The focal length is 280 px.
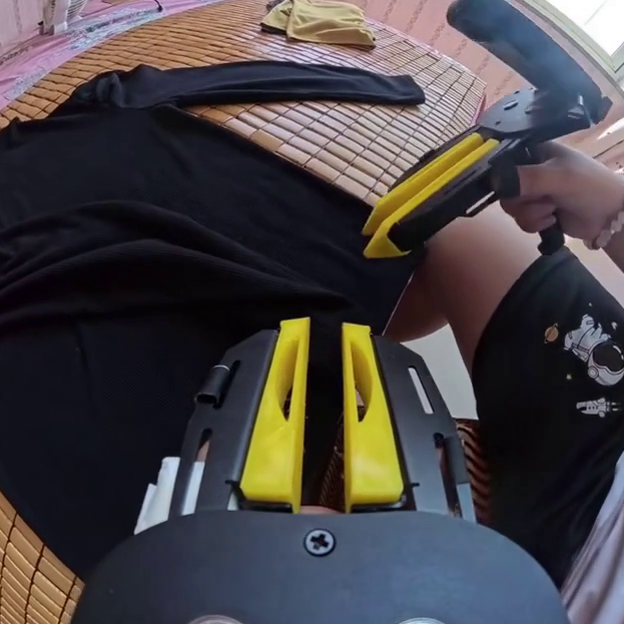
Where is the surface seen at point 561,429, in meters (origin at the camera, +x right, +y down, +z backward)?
(0.205, 0.097, -0.164)

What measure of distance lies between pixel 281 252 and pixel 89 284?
165 mm

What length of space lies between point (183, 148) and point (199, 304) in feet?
0.592

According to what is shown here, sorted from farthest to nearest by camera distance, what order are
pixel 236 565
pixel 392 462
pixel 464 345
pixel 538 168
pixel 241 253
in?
pixel 464 345, pixel 241 253, pixel 538 168, pixel 392 462, pixel 236 565

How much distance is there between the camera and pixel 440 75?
0.488 m

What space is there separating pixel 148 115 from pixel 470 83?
0.761 m

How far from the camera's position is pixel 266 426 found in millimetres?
75

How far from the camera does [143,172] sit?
0.236 metres

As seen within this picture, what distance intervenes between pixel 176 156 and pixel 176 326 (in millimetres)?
181

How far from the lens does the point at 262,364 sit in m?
0.095

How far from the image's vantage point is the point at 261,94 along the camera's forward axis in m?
0.308

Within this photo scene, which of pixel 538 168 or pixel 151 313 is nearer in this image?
pixel 538 168

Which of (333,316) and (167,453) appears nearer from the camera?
(167,453)

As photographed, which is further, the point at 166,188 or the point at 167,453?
the point at 166,188

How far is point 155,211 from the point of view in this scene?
22.0cm

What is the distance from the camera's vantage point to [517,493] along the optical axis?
0.582 ft

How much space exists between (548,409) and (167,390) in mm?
305

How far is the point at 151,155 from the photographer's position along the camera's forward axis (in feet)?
0.804

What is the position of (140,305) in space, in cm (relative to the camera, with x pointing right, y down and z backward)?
(-13.2, -0.5, -19.6)

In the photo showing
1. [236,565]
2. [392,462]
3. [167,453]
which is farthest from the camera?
[167,453]

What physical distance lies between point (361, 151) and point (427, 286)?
0.623 ft

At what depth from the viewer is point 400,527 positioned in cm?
4.5

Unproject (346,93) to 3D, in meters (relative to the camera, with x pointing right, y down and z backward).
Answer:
(0.044, -0.322, -0.343)
